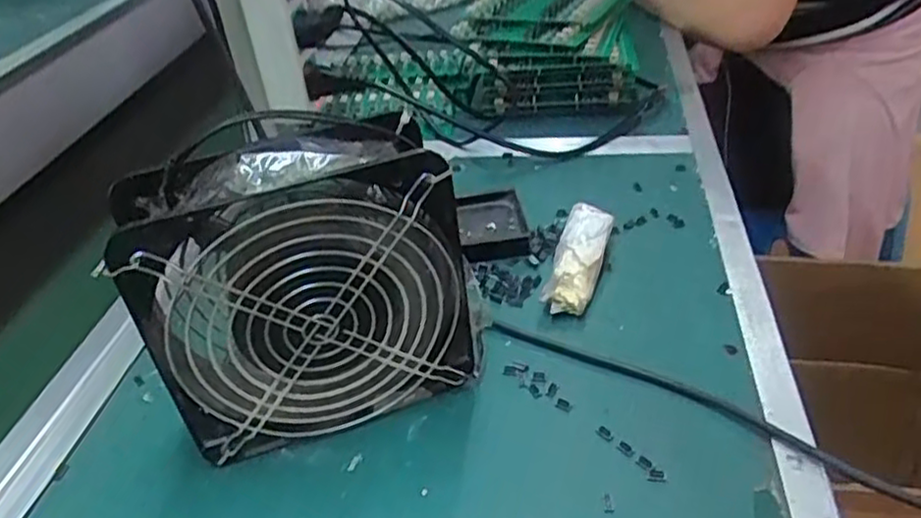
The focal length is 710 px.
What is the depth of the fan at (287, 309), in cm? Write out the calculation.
Edge pixels: (138, 331), (457, 206)
Actual size ~ 17.3 cm
Apparent size = sqrt((457 - 138)**2 + (331 - 206)**2) = 343 px
Distance = focal length * actual size / apparent size = 710 * 17.3 / 343 = 35.8 cm
